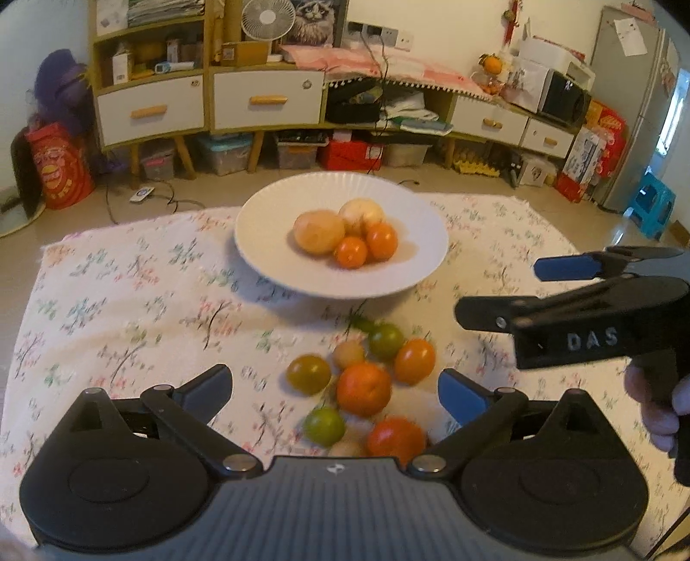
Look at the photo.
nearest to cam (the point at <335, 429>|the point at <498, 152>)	The point at <335, 429>
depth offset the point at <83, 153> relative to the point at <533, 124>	-36 centimetres
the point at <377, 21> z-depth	95 centimetres
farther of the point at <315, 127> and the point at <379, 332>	The point at <315, 127>
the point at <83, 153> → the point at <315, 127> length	89 centimetres
